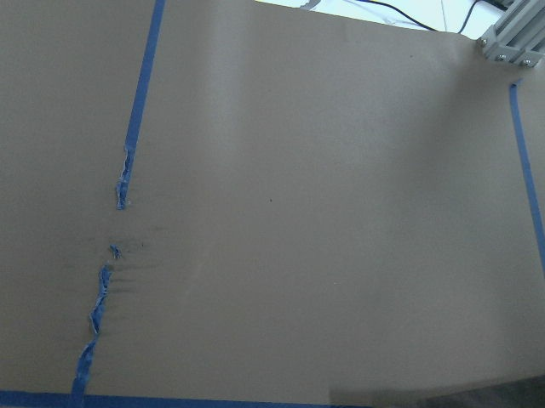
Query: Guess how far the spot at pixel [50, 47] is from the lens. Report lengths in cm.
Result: Around 37.0 cm
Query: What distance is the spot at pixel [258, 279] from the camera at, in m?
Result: Around 0.326 m
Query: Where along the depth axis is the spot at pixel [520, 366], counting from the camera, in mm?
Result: Around 336 mm
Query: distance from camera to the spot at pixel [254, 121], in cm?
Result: Around 37.9 cm
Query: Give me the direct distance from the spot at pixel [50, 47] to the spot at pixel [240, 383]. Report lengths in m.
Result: Around 0.345 m
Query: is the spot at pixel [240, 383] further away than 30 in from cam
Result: No
